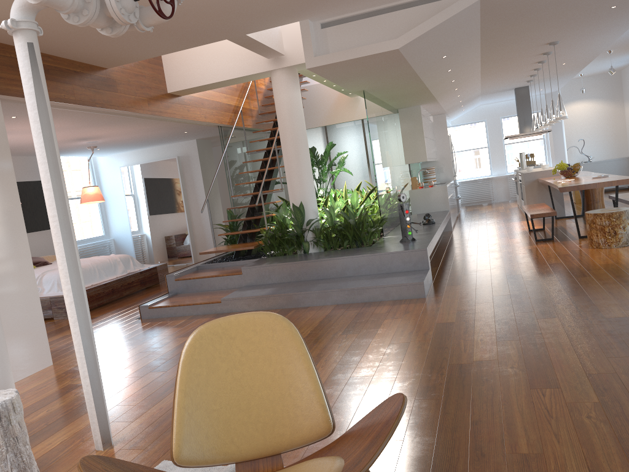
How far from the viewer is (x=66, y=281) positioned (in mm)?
2704

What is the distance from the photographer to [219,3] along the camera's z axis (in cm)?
432

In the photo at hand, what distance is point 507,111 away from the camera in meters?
13.9

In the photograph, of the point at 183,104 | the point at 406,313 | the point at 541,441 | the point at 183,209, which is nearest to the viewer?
the point at 541,441

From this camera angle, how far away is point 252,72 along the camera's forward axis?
6.48 meters

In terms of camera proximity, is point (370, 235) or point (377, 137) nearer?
point (370, 235)

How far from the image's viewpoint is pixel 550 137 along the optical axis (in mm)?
13591

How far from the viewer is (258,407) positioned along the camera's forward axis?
194 cm

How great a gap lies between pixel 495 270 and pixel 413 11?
2.73 metres

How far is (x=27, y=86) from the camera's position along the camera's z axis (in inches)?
103

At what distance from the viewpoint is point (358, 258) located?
5.78 meters

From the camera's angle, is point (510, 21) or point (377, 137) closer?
point (510, 21)

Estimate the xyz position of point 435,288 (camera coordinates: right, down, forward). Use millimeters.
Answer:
(1185, 515, 5346)

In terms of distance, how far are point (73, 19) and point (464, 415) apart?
8.96ft

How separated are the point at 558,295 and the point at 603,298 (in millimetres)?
348

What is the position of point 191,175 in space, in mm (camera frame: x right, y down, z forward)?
(-2364, -1167, 10510)

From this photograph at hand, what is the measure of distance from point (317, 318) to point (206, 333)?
9.42 feet

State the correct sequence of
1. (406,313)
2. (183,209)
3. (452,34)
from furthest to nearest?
(183,209)
(452,34)
(406,313)

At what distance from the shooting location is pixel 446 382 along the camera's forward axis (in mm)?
3008

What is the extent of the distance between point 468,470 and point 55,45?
15.3 ft

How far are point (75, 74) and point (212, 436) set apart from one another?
14.9 feet

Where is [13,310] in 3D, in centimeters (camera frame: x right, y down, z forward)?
(-238, 59, 431)

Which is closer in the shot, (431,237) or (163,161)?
(431,237)
